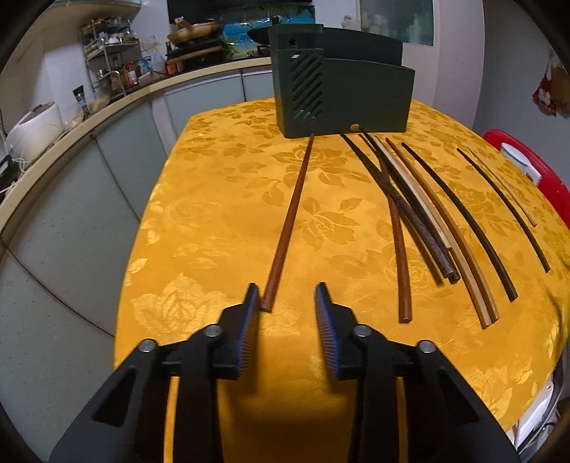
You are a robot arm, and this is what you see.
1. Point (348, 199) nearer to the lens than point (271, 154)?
Yes
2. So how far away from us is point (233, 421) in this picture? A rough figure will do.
8 cm
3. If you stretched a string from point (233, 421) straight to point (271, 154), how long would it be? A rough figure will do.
26 cm
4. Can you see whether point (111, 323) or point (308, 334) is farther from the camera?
Point (111, 323)
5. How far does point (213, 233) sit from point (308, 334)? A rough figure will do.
11 cm
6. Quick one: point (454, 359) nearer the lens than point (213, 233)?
Yes
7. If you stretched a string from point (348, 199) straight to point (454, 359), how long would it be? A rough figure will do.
15 cm
